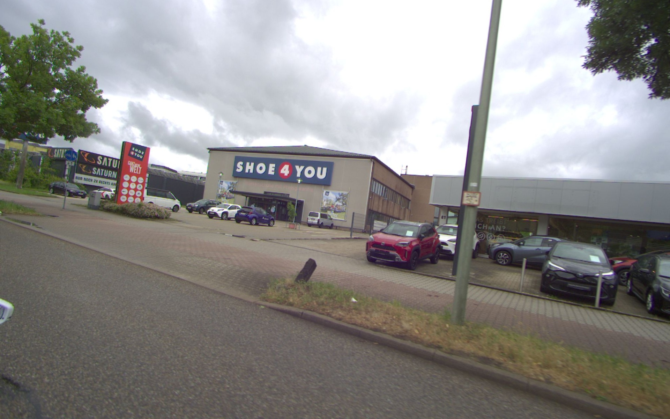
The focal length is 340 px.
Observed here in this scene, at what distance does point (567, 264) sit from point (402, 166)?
2523 inches

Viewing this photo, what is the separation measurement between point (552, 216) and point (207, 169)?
5423cm

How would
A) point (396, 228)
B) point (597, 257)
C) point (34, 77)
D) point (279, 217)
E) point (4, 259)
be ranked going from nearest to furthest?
point (4, 259) < point (597, 257) < point (396, 228) < point (34, 77) < point (279, 217)

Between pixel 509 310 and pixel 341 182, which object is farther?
pixel 341 182

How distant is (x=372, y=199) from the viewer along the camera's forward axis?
48.3 metres

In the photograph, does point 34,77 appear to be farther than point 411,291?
Yes

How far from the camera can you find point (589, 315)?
7.78m

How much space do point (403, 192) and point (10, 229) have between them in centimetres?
5801

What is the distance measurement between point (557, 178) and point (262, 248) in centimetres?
1320

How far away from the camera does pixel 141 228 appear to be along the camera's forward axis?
49.3ft

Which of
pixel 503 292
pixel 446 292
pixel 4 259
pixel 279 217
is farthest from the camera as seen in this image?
pixel 279 217

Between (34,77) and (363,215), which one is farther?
(363,215)

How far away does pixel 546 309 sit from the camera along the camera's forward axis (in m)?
7.94

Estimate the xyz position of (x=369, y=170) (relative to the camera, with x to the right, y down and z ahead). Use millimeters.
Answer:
(4473, -6326, 47178)

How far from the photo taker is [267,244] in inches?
558

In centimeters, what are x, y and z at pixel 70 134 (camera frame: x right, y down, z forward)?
(-1403, -430, 1818)

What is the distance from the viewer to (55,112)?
14312mm

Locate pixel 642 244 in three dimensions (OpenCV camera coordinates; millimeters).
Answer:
(21181, 1708, 23848)

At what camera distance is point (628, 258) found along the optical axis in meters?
13.5

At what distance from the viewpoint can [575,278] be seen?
9376 mm

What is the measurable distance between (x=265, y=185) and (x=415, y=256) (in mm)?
44953

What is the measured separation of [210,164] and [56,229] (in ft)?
166

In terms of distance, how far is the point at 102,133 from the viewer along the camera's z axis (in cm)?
1765
